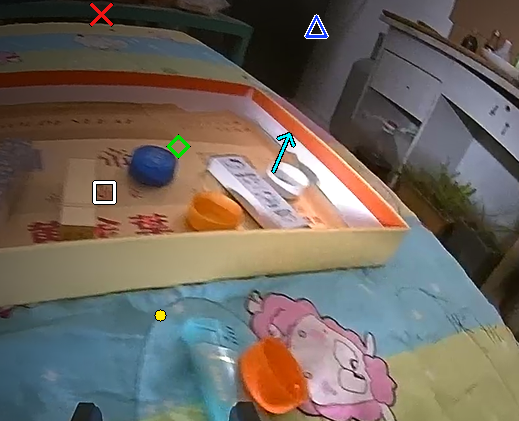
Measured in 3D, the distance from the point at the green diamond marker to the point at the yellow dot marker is 0.156 m.
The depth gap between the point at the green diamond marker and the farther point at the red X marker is 0.602 m.
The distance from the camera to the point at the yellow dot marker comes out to 0.166 m.
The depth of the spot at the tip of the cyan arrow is 0.361 m.
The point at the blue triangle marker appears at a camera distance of 2.218 m.
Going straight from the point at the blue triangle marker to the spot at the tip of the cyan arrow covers 2.151 m.
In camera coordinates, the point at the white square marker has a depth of 0.222 m.
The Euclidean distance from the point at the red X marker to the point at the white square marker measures 0.886 m.
